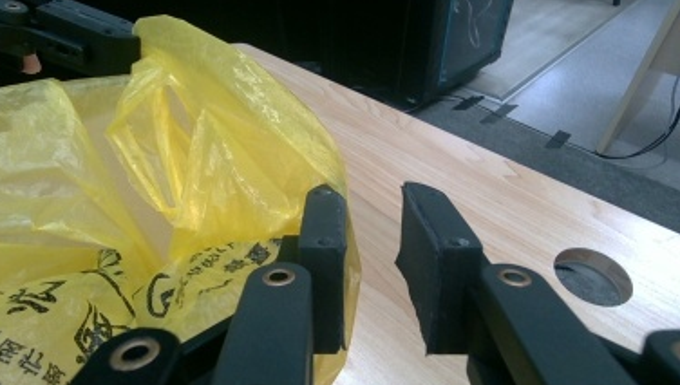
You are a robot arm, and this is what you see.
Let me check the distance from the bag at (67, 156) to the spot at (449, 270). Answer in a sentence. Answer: The spot at (449, 270) lies at a distance from the bag at (67, 156) of about 16.1 centimeters.
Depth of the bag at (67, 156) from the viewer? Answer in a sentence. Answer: The depth of the bag at (67, 156) is 16.0 centimeters.
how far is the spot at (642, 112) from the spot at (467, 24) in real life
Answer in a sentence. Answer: In the real scene, the spot at (467, 24) and the spot at (642, 112) are separated by 80.4 centimeters, point to point.
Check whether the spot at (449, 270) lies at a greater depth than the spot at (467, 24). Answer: Nope
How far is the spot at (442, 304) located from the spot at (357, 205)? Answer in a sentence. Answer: Taking depth into account, the spot at (442, 304) and the spot at (357, 205) are 25.9 centimeters apart.
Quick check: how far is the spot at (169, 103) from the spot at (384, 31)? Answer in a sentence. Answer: The Euclidean distance from the spot at (169, 103) to the spot at (384, 31) measures 131.6 centimeters.
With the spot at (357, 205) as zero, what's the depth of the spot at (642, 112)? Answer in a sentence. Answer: The spot at (642, 112) sits deeper in the scene than the spot at (357, 205), by 123.7 centimeters.
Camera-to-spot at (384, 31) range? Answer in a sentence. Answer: The estimated depth of the spot at (384, 31) from the camera is 135.8 centimeters.
